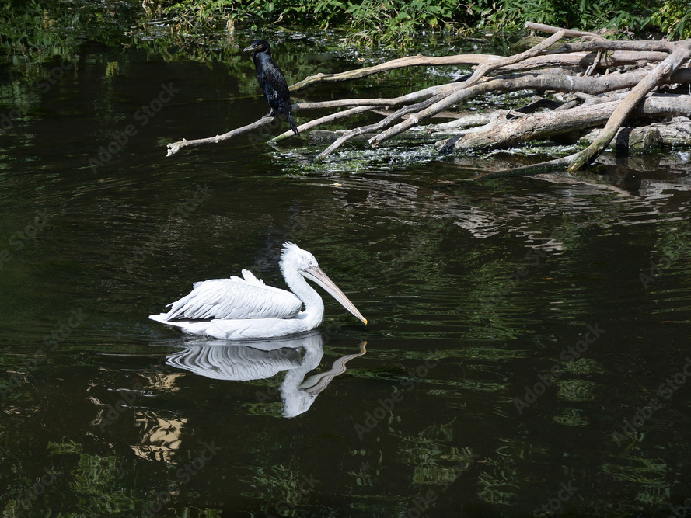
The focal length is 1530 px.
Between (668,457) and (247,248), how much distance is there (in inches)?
231

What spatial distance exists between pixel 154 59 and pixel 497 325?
1989 centimetres

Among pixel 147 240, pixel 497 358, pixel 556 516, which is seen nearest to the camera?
pixel 556 516

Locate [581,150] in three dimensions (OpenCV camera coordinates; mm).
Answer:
(2550, -1174, 16544)

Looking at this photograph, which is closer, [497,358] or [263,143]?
[497,358]

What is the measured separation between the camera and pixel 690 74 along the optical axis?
17.6 metres

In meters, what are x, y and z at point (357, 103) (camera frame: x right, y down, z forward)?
(0.14, -1.82, 17.95)

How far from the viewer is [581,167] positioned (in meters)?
16.2

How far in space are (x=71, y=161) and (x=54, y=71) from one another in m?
9.49

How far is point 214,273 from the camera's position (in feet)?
37.0

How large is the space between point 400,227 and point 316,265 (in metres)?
3.24

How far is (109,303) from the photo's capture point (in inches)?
400

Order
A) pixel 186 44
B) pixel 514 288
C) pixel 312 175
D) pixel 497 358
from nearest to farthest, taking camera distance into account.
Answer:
pixel 497 358 < pixel 514 288 < pixel 312 175 < pixel 186 44

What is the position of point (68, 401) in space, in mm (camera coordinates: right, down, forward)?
(-1431, 740, 7915)

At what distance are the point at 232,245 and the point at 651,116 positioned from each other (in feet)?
24.6

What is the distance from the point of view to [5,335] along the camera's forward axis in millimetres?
9240

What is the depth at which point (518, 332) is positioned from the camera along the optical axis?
932 cm

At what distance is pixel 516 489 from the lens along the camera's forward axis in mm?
6644

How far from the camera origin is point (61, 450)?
23.3 feet

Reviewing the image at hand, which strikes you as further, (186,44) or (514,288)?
(186,44)

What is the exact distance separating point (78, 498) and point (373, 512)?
126cm

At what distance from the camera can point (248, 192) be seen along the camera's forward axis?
597 inches

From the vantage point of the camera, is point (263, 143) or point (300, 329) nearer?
point (300, 329)
